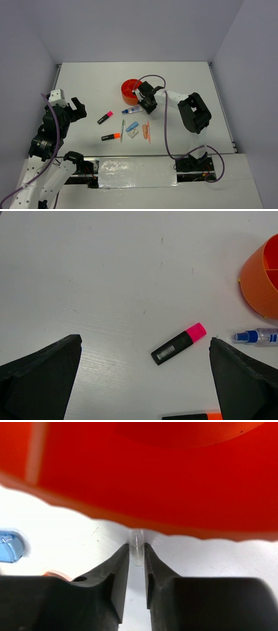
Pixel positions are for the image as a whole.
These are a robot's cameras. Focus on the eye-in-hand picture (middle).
Please estimate how far the round orange tub at pixel (262, 291) lies ahead of the gripper tips along its pointing axis.

20.9 centimeters.

If you want to line up with the round orange tub at pixel (262, 291), is it a left or a right move?

Right.

